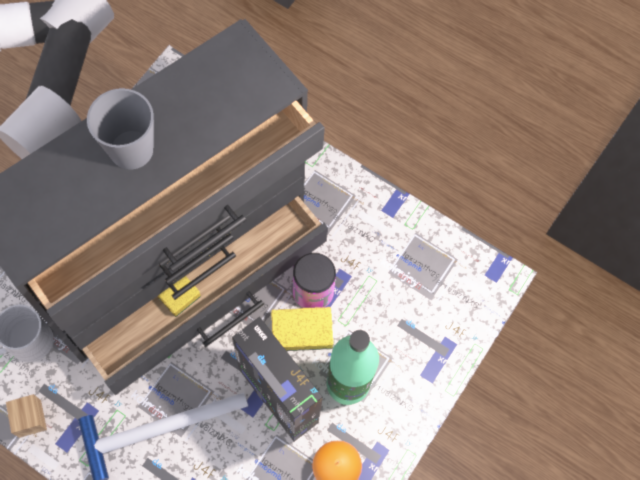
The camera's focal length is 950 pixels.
- pixel (31, 291) ↔ pixel (187, 400) distance (m): 0.40
- Distance (the bottle at (352, 368), the box at (277, 379)) (m): 0.12
- range delta the block at (26, 416) minus pixel (279, 159) (m): 0.22
- nearest to cam (pixel (54, 381)|the cup at (123, 127)): cup at (123, 127)
